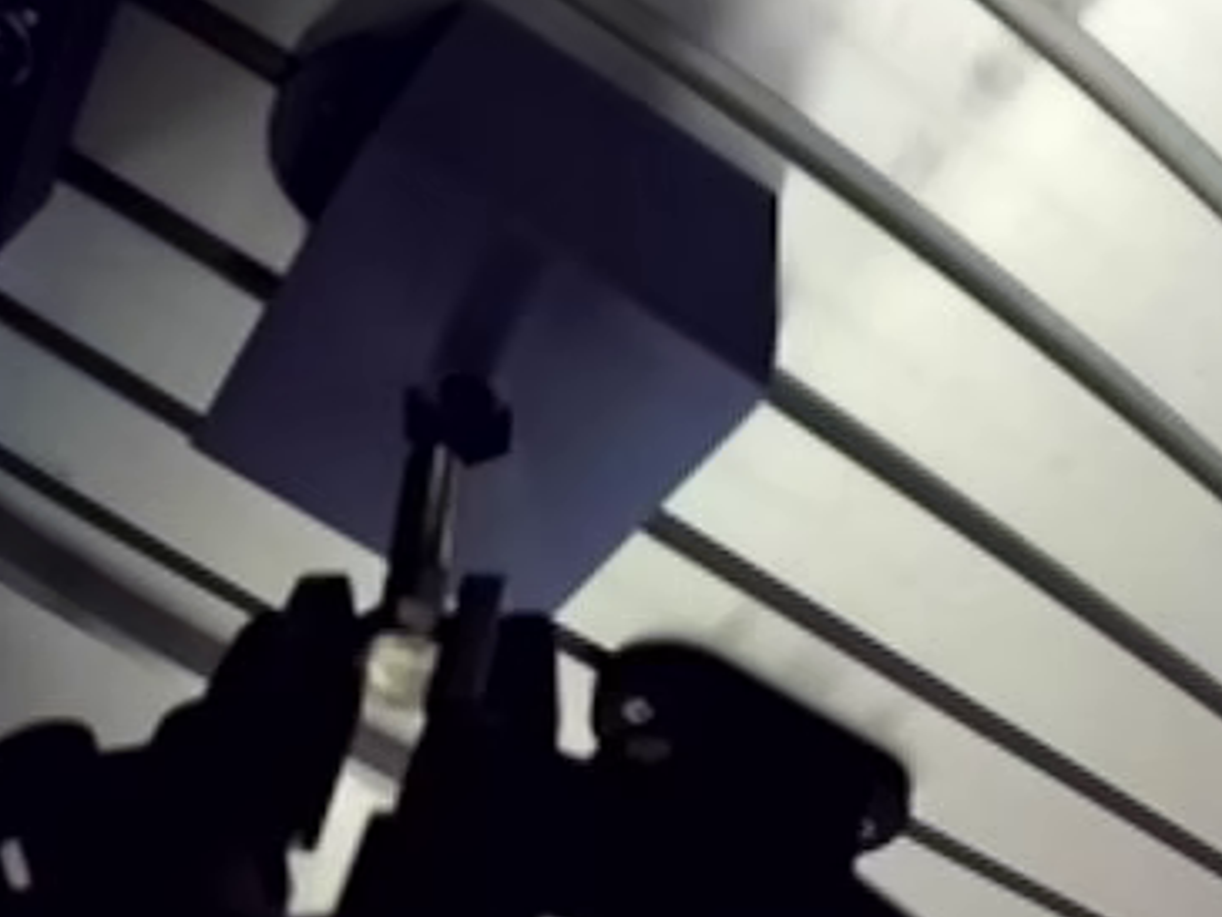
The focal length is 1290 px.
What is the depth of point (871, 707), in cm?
34.8
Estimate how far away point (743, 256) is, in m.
0.228
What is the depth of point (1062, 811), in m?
0.370
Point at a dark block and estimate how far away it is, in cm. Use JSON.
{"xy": [542, 236], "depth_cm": 19.1}
